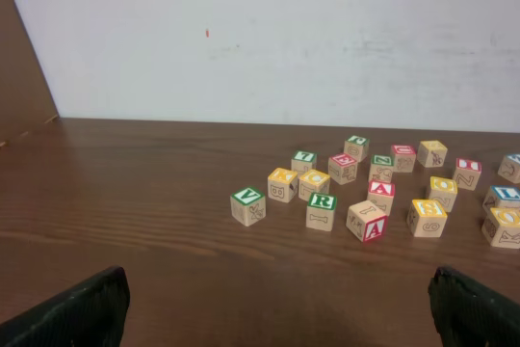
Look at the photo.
**Question:** How far in front of the tool tip does the block located at (247, 199) sit along the gripper's axis, ignoring sideways offset? Answer in a sentence.
**Answer:** The block located at (247, 199) is 240 mm ahead.

**Question:** Say whether the arm needs to shift left or right to align with the cube located at (507, 227). Tell me briefly.
**Answer:** The cube located at (507, 227)? right.

**Question:** 450 mm forward along the gripper axis — would that still leave it short of the cube located at (507, 227)?
**Answer:** No.

**Question:** so is the block located at (247, 199) left of the tool tip or what
**Answer:** Yes.

